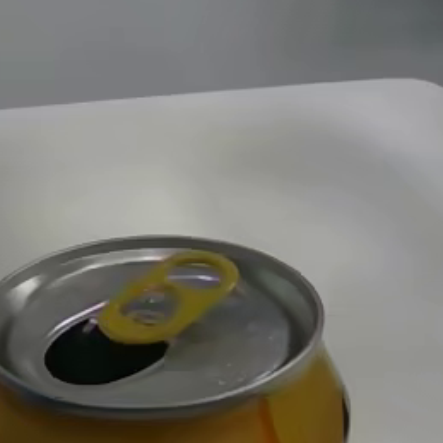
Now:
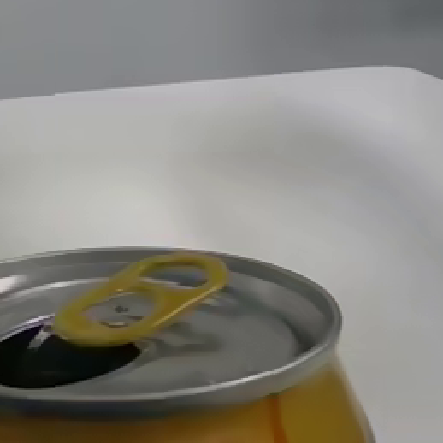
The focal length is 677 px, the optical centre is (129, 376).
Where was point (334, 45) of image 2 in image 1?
[355, 57]
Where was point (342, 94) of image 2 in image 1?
[361, 104]
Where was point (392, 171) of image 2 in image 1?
[406, 176]
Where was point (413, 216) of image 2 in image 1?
[424, 216]
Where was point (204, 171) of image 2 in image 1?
[227, 174]
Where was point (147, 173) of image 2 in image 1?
[174, 175]
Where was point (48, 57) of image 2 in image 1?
[75, 66]
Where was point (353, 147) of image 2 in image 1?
[369, 153]
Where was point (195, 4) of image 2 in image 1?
[219, 16]
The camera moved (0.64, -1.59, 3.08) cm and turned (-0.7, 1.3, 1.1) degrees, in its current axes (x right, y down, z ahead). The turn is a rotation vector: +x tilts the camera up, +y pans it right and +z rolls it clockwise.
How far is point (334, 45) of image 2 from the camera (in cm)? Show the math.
Match in image 1: (355, 57)
Lens distortion: too large to triangulate
Depth ≈ 163.0 cm
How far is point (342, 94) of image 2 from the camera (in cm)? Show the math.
Match in image 1: (361, 104)
Lens distortion: small
Corrected for the turn = (361, 104) rotated by (0.7, -1.3, -1.1) degrees = (340, 92)
Parallax in x = 340 - 342 = -2 px, too small to triangulate
Depth ≈ 70.0 cm
